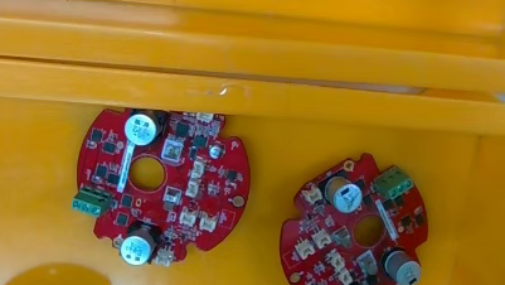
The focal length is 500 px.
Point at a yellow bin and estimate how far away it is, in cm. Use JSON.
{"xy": [504, 207], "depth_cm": 26.4}
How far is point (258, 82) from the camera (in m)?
0.199
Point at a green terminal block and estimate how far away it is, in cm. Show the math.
Location: (393, 182)
Opposite edges: (381, 195), (404, 172)
Size in the image = √((404 − 381)² + (195 − 172)²) = 33 px
Actual size ≈ 1.8 cm
Distance = focal length × actual size / size in the image = 500 × 1.8 / 33 = 27.3 cm
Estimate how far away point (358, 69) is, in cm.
20.3
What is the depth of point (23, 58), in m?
0.186
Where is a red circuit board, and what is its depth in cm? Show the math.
Location: (307, 252)
Opposite edges: (286, 276), (420, 197)
Size in the image = √((420 − 286)² + (276 − 197)²) = 156 px
Actual size ≈ 9.0 cm
Distance = focal length × actual size / size in the image = 500 × 9.0 / 156 = 28.8 cm
